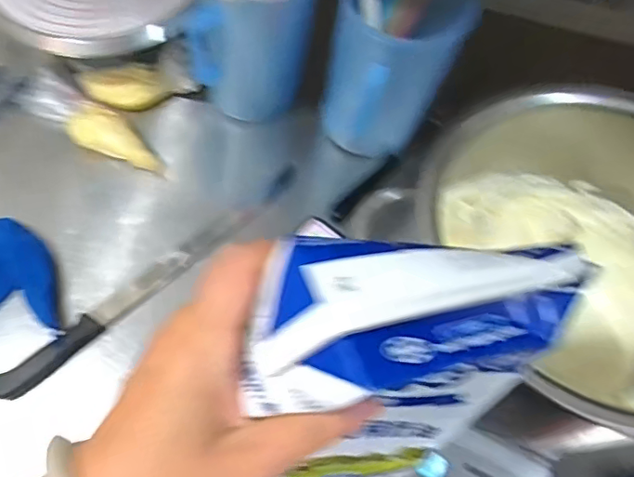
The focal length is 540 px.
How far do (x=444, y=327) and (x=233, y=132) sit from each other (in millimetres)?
627

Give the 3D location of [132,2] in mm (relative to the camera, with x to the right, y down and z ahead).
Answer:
(-216, -275, 606)

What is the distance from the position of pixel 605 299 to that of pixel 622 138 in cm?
13.3

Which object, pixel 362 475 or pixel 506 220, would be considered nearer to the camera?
pixel 362 475

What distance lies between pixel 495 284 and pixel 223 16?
46.7 centimetres

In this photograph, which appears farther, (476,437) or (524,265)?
(476,437)

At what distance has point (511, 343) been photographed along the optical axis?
0.745 feet

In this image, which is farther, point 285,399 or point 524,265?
point 524,265

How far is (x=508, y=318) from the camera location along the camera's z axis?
22.1cm

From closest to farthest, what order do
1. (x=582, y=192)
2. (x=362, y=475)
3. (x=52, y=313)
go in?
1. (x=362, y=475)
2. (x=582, y=192)
3. (x=52, y=313)

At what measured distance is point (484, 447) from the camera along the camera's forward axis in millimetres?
520

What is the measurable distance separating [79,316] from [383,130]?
40.6cm

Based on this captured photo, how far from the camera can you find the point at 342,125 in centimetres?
67.7

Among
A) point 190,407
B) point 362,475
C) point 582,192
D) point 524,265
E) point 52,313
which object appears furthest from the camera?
point 52,313

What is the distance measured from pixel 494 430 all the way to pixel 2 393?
0.473 meters

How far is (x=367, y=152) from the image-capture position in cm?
69.8

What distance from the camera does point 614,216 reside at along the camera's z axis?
485 millimetres

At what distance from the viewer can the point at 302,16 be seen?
0.587 meters

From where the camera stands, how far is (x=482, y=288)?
8.65 inches

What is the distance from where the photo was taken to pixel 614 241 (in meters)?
0.491

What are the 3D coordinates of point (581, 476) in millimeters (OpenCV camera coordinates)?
(270, 250, 630)

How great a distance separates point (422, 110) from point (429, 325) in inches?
19.06

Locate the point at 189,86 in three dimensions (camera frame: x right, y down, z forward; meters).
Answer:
(-0.164, -0.194, 0.675)
